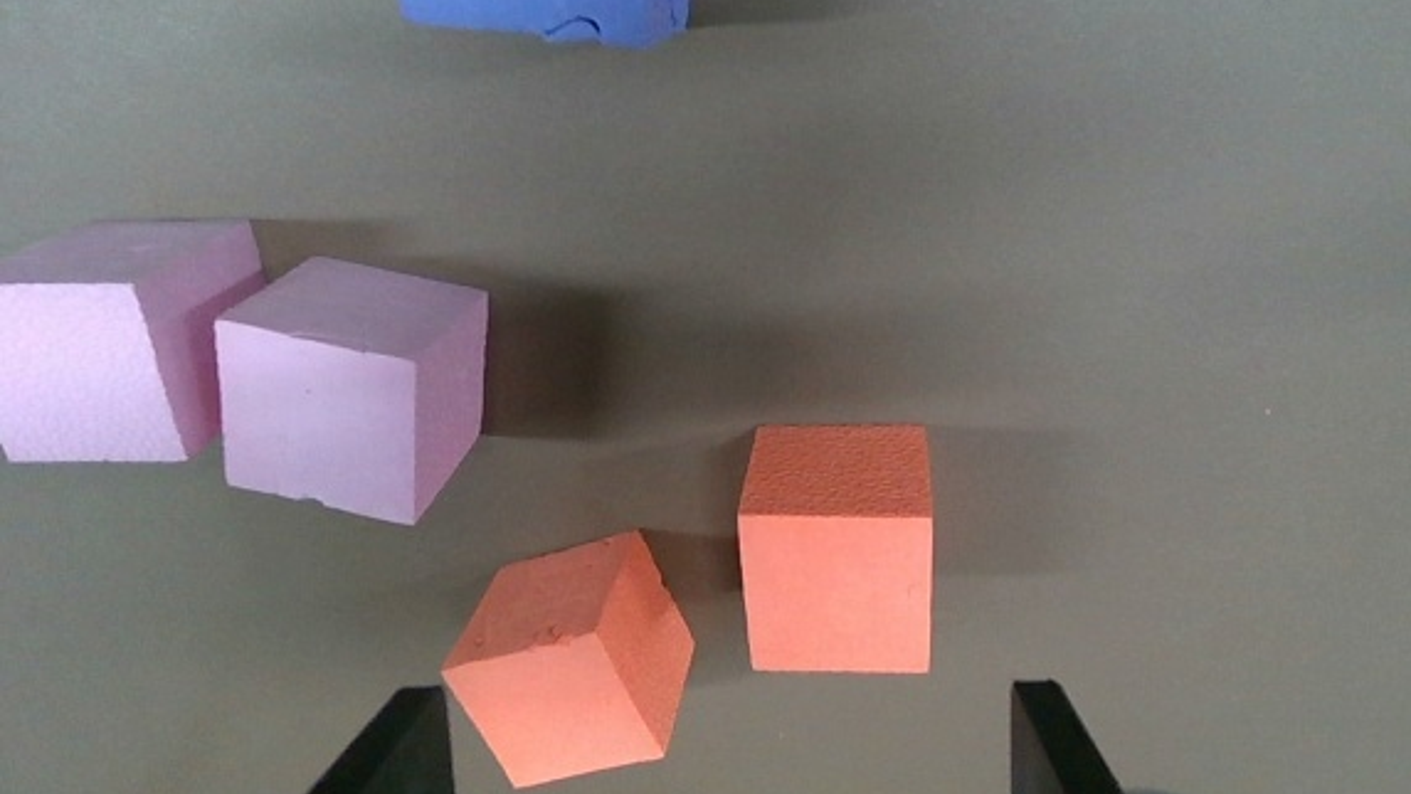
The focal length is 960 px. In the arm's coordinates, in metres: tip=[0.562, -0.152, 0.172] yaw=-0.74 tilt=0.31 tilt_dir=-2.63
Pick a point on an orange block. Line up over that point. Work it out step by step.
Orange block: pixel (568, 667)
Spot straight below the gripper: (807, 317)
Gap right in the picture ≈ -0.077 m
Gap up in the picture ≈ -0.106 m
Picture right, in the arm's axes = (cos(yaw), sin(yaw)) = (cos(-0.74), sin(-0.74)) = (0.738, -0.674)
Picture up, in the arm's axes = (-sin(yaw), cos(yaw)) = (0.674, 0.738)
Move = gap right × picture right + gap up × picture up = -0.077 × (0.738, -0.674) + (-0.106) × (0.674, 0.738) = (-0.128, -0.026) m
Goal = tip + move = (0.562, -0.152) + (-0.128, -0.026) = (0.434, -0.178) m
Distance to move = √((-0.128)² + (-0.026)²) = 0.131 m
Lined up to begin with (within 0.02 m)? 0.131 ≥ 0.02, so no
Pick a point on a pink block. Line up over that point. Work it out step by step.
Pink block: pixel (112, 306)
Spot straight below the gripper: (807, 317)
Gap right in the picture ≈ -0.197 m
Gap up in the picture ≈ 0.025 m
Picture right, in the arm's axes = (cos(yaw), sin(yaw)) = (cos(-0.74), sin(-0.74)) = (0.738, -0.674)
Picture up, in the arm's axes = (-sin(yaw), cos(yaw)) = (0.674, 0.738)
Move = gap right × picture right + gap up × picture up = -0.197 × (0.738, -0.674) + 0.025 × (0.674, 0.738) = (-0.129, 0.151) m
Goal = tip + move = (0.562, -0.152) + (-0.129, 0.151) = (0.433, -0.001) m
Distance to move = √((-0.129)² + 0.151²) = 0.199 m
Lined up to begin with (within 0.02 m)? 0.199 ≥ 0.02, so no
